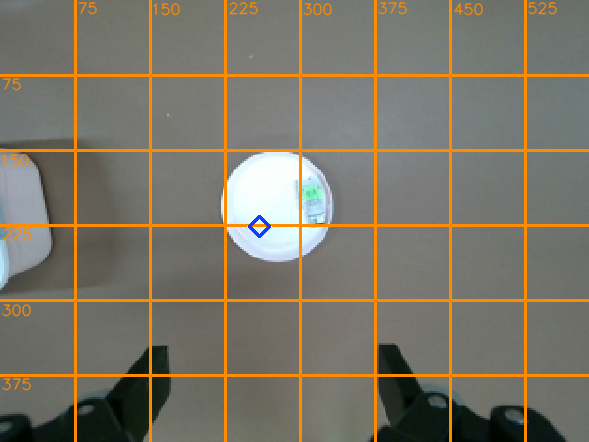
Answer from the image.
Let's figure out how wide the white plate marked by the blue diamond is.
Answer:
Around 185 millimeters across.
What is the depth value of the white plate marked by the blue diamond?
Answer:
Somewhere near 608 millimeters.
